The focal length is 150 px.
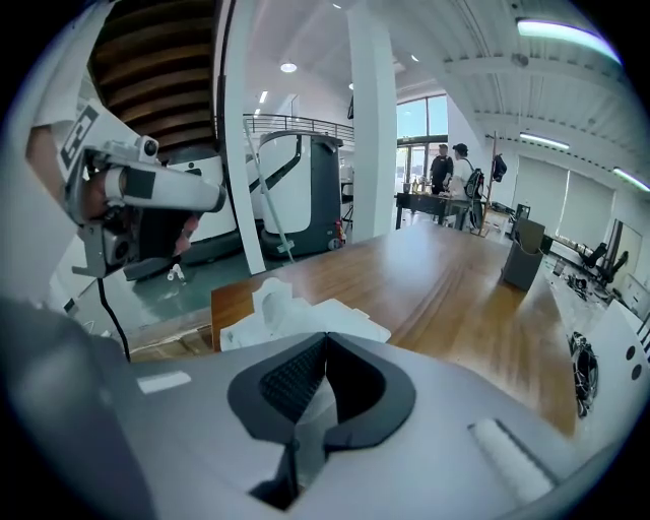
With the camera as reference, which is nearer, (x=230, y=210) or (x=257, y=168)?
(x=257, y=168)

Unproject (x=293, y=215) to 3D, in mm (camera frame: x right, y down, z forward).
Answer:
(-264, -325, 1157)

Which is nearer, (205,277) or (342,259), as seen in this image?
(342,259)

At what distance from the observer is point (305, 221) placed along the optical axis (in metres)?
1.203

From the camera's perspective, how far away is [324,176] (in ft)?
3.773

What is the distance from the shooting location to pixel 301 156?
1019mm

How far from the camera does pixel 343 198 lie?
6.326 feet

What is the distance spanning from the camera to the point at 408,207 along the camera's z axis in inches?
50.23

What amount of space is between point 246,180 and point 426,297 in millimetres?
913

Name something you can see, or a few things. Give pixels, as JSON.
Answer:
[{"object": "wipe", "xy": [272, 305]}]

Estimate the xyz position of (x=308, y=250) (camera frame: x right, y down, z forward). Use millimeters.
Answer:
(-157, -60, 1283)

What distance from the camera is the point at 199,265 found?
49.57 inches

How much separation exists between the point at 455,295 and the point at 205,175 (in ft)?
5.577

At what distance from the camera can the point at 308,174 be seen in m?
1.089

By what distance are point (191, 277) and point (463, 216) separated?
3017 mm

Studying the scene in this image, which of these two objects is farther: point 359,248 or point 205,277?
point 205,277

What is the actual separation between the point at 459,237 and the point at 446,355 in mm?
613

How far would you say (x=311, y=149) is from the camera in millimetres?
1025
